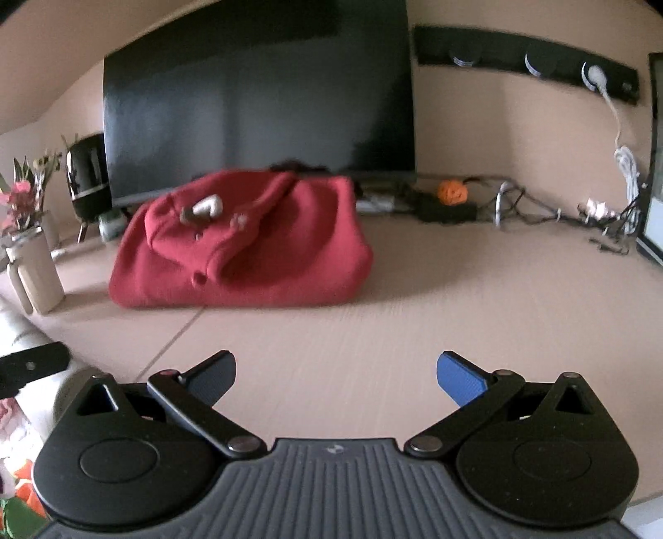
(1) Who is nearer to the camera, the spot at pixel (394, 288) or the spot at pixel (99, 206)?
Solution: the spot at pixel (394, 288)
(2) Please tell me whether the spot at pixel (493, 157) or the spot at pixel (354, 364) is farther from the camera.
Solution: the spot at pixel (493, 157)
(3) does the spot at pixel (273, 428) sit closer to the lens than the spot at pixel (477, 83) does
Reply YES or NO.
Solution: YES
